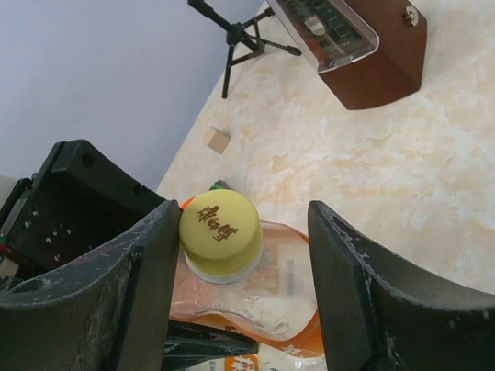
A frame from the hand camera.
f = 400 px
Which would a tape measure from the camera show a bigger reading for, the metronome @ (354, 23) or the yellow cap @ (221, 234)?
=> the metronome
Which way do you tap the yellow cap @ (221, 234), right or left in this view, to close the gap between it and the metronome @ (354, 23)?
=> right
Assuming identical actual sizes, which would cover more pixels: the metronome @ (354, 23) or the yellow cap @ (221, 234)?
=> the yellow cap
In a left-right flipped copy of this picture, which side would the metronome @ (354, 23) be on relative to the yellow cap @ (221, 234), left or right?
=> left
